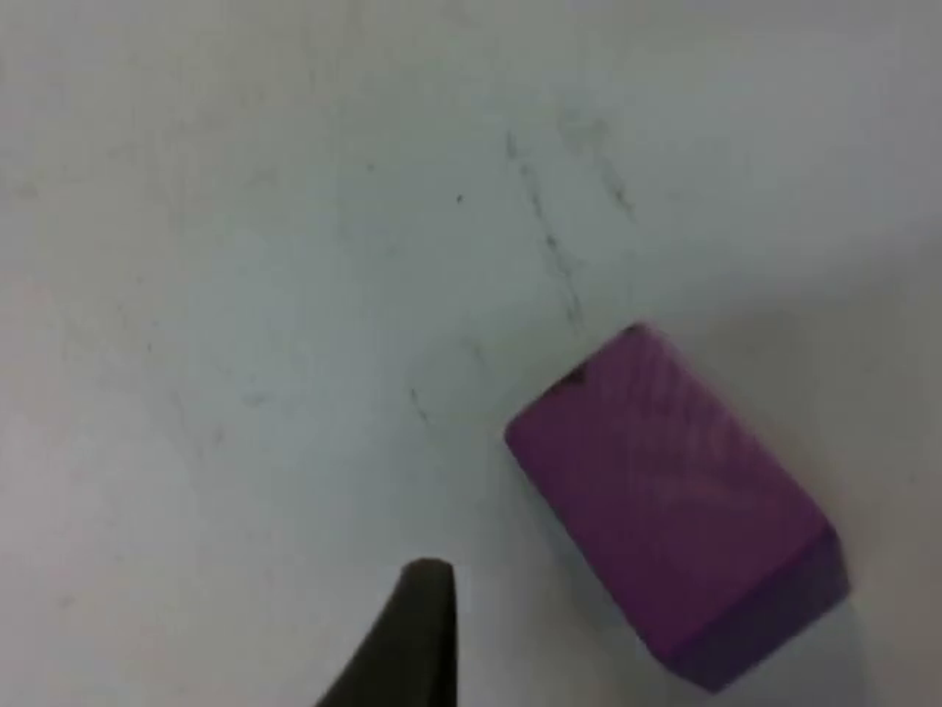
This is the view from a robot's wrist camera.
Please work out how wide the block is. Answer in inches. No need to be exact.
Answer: 1 inch, roughly.
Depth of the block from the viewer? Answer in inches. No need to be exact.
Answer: It's 5 inches away.
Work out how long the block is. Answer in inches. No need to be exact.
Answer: I'd guess 2 inches.
